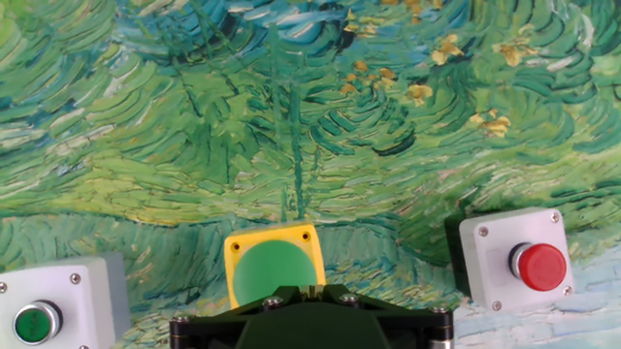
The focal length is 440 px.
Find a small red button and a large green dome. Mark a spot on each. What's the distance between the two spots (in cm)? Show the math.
Small red button: pixel (543, 267), depth ≈ 31.8 cm
Large green dome: pixel (275, 264), depth ≈ 31.7 cm
Difference in the image plane ≈ 19.4 cm
Depth difference = 31.8 - 31.7 = 0.1 cm
Distance = sqrt(difference in the image plane^2 + depth difference^2) = sqrt(19.4^2 + 0.1^2) = 19.4 cm
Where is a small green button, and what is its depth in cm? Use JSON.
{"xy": [49, 310], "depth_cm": 31.0}
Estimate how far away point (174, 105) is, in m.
0.396
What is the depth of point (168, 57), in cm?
39.6
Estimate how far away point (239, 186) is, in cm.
39.9
